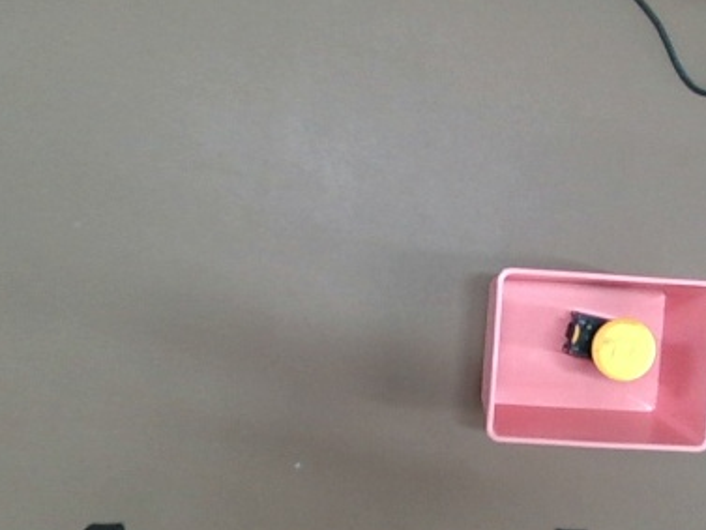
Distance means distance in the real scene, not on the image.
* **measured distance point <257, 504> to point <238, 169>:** 24.0 centimetres
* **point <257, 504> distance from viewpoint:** 52.2 centimetres
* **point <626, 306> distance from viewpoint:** 51.1 centimetres
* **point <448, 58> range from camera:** 50.9 centimetres
